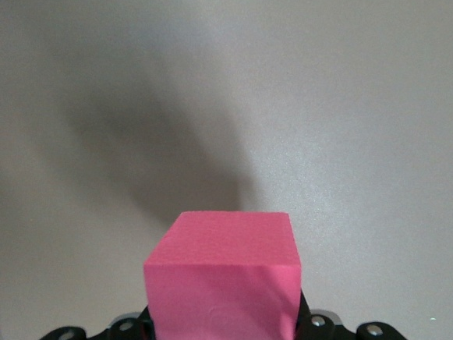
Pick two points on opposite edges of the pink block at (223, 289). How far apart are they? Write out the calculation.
Real size ≈ 5.6 cm
Endpoints: (146, 289), (299, 289)
Apparent size = 299 - 146 = 153 px
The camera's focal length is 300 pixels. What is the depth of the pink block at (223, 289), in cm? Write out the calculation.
Depth = focal length · real size / apparent size = 300 · 5.6 / 153 = 11.0 cm
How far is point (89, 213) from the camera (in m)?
0.236
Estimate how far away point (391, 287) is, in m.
0.260
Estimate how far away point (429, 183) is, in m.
0.247
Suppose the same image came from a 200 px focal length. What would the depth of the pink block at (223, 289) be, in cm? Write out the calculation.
Depth = focal length · real size / apparent size = 200 · 5.6 / 153 = 7.3 cm
